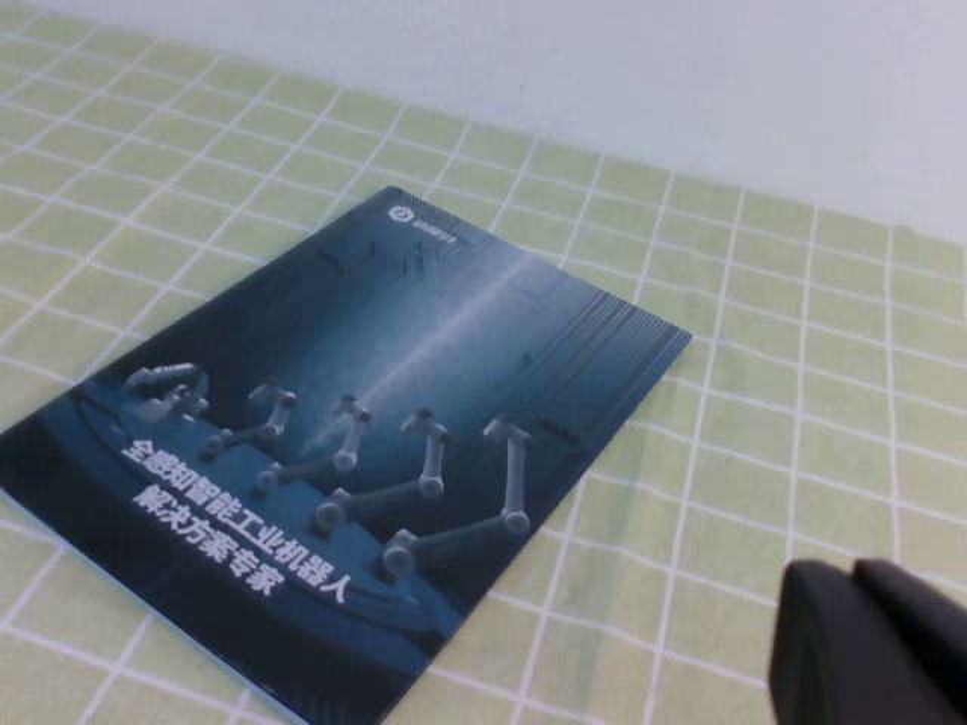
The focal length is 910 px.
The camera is 32.7 cm above the tabletop.
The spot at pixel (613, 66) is 5.7 cm above the tabletop.
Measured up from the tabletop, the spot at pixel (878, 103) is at 7.6 cm.
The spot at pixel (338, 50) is 1.6 cm above the tabletop.
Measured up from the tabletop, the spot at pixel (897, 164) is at 4.1 cm.
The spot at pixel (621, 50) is 6.8 cm above the tabletop.
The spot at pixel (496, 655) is 0.0 cm above the tabletop.
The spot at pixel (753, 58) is 8.4 cm above the tabletop.
